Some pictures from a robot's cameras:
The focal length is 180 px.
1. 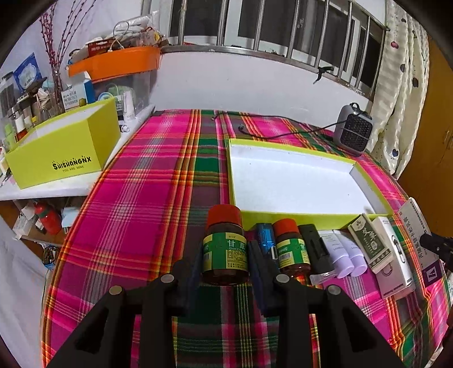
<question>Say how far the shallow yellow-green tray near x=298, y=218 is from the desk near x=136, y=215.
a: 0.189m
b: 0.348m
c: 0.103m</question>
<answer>a: 0.189m</answer>
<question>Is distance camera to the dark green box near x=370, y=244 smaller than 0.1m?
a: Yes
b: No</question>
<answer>b: No</answer>
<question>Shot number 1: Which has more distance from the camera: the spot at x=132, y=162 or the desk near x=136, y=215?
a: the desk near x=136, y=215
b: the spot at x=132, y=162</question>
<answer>b: the spot at x=132, y=162</answer>
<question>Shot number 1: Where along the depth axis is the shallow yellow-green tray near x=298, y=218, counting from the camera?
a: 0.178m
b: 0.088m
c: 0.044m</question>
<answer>a: 0.178m</answer>
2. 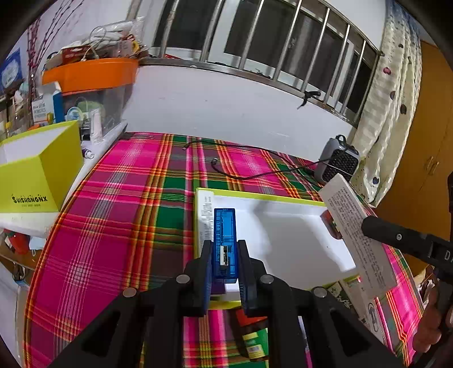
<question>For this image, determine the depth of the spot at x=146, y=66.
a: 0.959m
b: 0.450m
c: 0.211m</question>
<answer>b: 0.450m</answer>
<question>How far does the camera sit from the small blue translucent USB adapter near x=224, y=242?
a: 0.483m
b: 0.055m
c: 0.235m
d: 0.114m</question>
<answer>d: 0.114m</answer>
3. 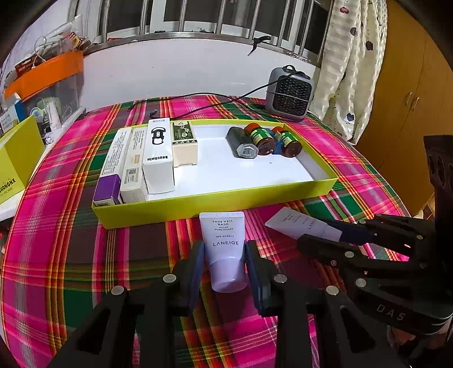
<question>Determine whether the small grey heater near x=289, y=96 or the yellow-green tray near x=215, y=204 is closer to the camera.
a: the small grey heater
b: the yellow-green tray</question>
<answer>b: the yellow-green tray</answer>
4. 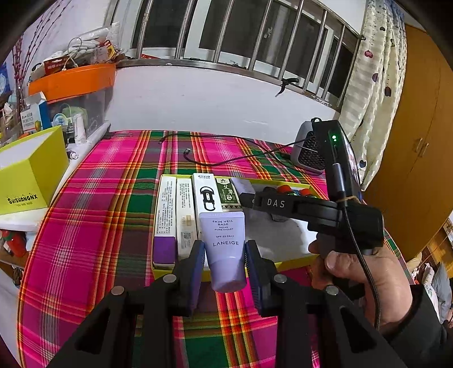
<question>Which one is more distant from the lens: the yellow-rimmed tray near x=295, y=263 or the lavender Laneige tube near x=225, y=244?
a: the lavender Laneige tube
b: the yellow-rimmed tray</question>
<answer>b: the yellow-rimmed tray</answer>
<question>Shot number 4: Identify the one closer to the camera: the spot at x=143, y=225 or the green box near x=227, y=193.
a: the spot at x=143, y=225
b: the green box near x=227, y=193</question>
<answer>a: the spot at x=143, y=225</answer>
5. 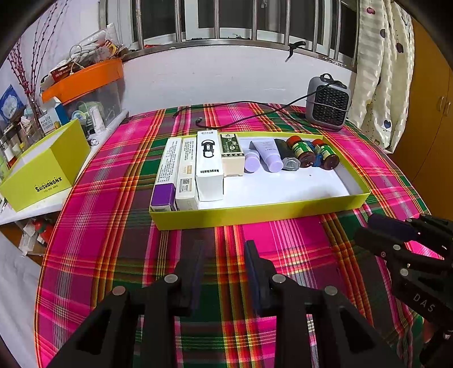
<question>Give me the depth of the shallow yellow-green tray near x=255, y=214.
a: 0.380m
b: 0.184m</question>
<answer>b: 0.184m</answer>
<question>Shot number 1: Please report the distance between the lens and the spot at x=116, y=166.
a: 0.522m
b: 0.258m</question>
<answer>b: 0.258m</answer>
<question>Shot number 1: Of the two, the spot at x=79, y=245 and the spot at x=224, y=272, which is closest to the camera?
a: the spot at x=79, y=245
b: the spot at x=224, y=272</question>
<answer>b: the spot at x=224, y=272</answer>
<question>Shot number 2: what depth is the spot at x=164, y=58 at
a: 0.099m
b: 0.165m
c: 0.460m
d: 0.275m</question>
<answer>c: 0.460m</answer>
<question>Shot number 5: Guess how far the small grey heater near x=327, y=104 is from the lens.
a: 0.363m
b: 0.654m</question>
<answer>a: 0.363m</answer>
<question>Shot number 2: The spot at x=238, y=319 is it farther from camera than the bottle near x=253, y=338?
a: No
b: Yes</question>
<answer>b: Yes</answer>
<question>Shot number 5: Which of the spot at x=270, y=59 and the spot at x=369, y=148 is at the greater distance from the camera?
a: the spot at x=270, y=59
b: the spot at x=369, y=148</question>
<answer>a: the spot at x=270, y=59</answer>
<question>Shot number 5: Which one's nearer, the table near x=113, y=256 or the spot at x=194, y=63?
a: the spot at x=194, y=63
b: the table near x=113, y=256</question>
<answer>b: the table near x=113, y=256</answer>
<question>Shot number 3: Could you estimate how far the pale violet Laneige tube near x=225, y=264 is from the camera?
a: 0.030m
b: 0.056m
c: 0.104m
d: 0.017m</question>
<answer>c: 0.104m</answer>
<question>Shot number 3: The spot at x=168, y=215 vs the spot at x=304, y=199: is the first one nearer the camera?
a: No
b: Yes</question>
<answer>b: Yes</answer>
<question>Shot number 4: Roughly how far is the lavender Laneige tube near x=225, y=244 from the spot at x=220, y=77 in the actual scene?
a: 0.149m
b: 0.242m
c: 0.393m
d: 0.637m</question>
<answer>d: 0.637m</answer>
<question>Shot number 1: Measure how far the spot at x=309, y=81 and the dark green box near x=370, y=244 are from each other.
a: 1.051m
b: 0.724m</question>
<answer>b: 0.724m</answer>
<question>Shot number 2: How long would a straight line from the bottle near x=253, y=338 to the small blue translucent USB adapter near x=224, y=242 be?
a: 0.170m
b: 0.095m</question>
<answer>b: 0.095m</answer>
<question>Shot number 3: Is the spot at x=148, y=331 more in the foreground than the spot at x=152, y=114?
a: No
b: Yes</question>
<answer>b: Yes</answer>
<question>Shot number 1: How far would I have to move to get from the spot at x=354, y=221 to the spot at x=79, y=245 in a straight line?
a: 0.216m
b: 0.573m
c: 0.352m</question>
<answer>c: 0.352m</answer>
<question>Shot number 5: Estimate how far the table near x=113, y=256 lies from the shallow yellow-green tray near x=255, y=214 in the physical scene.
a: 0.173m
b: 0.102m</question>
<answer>a: 0.173m</answer>
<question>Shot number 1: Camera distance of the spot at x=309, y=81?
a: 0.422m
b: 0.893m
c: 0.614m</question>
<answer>c: 0.614m</answer>
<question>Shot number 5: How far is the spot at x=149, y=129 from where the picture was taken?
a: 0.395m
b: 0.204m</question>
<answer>a: 0.395m</answer>
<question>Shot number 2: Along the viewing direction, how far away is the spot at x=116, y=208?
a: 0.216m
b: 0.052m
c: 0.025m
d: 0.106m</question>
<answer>a: 0.216m</answer>
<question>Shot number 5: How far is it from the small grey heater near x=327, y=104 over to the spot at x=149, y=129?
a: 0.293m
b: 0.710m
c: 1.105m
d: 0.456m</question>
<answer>d: 0.456m</answer>
